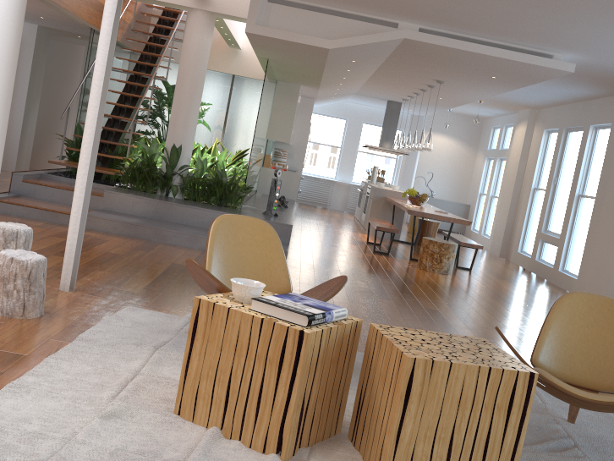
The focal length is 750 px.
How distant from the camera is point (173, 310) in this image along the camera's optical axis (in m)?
4.97

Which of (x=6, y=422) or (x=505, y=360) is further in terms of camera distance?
(x=505, y=360)

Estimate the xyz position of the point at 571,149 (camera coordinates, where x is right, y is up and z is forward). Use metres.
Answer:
(4.04, 1.24, 11.31)

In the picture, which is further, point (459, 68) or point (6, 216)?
point (459, 68)

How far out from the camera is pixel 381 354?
3.02 m

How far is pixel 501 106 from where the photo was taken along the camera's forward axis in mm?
13650

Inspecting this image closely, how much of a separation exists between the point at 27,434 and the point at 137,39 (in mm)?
10369

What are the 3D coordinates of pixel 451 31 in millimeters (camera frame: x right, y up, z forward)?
(1505, 2074, 7751)

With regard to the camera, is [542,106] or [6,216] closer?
[6,216]

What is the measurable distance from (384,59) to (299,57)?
4.06ft

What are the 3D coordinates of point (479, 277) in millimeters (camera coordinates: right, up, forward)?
(2273, -625, 9839)

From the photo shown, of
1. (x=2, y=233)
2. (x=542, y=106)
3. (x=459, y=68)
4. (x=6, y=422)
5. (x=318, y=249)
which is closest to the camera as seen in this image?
(x=6, y=422)

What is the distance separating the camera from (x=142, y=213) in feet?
27.2

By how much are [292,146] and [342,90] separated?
1.87 metres

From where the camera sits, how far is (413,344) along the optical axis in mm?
2967

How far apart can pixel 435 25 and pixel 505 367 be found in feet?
17.8

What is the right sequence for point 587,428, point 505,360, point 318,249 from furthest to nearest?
point 318,249 > point 587,428 > point 505,360

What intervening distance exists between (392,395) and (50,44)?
1197cm

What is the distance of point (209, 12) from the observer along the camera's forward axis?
28.6 ft

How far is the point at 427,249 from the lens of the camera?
9.50 meters

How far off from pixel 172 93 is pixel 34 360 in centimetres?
887

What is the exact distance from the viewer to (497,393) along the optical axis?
9.37 ft

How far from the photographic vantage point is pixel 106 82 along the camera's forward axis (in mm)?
4904
